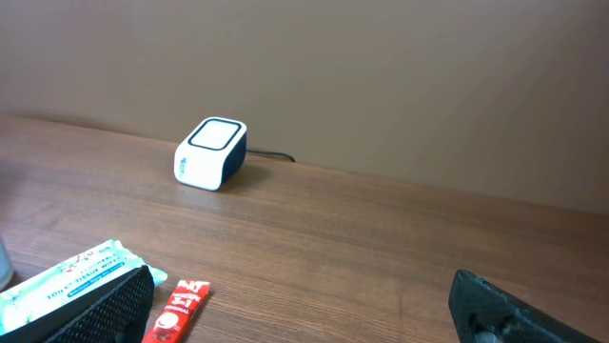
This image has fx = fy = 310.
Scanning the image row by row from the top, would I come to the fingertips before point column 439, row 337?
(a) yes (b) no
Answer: (a) yes
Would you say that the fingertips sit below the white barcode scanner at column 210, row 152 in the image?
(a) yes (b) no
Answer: (a) yes
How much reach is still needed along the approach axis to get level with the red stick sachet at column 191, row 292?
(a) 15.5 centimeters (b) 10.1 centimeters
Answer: (a) 15.5 centimeters
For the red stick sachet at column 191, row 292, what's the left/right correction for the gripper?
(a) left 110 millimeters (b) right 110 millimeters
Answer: (a) left 110 millimeters
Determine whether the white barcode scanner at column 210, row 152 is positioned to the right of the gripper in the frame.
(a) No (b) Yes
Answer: (a) No
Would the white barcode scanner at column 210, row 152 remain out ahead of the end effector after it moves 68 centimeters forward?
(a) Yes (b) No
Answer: (b) No
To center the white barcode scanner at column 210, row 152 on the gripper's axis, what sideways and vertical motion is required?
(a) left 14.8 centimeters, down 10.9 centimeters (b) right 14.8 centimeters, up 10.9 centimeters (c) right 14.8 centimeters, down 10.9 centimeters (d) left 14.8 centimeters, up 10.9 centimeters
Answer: (a) left 14.8 centimeters, down 10.9 centimeters
